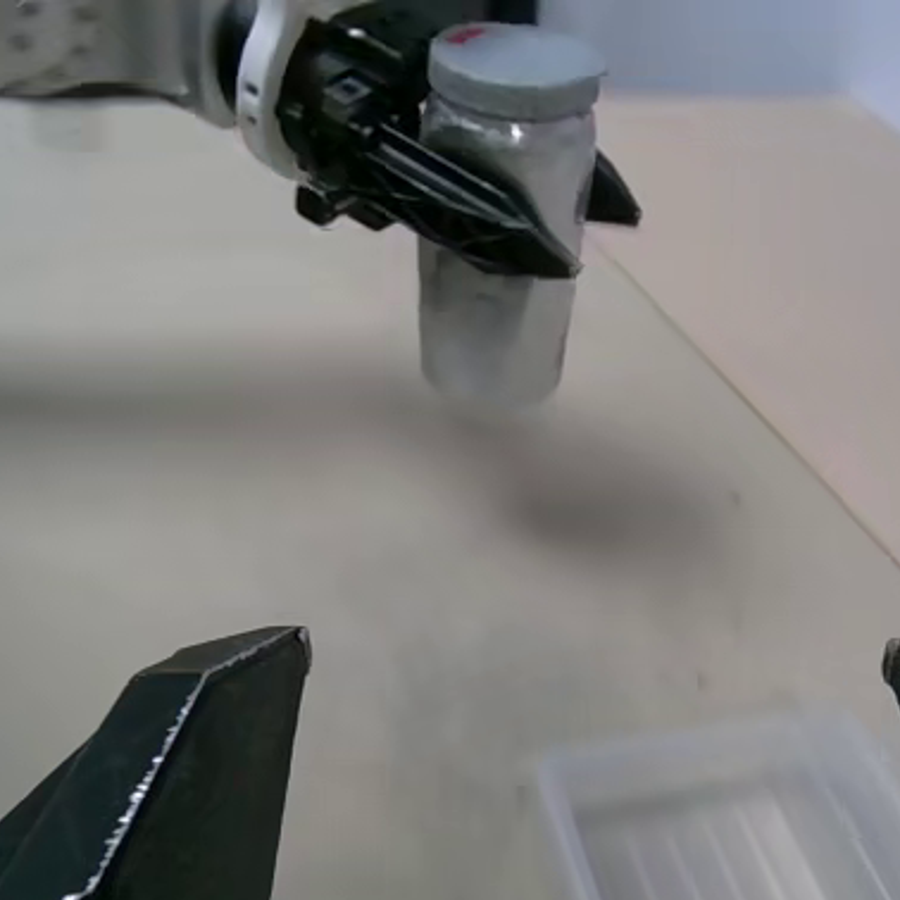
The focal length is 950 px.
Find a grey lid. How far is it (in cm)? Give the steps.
Pixel: (498, 70)
Endpoints: (429, 63), (599, 82)
Size in pixels = sqrt((599 - 429)^2 + (82 - 63)^2) = 171 px
Physical size: about 4.8 cm
Distance from the camera = focal length * physical size / size in pixels = 950 * 4.8 / 171 = 26.7 cm
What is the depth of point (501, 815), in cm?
28.4
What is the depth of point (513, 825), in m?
0.282
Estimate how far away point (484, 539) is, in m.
0.371
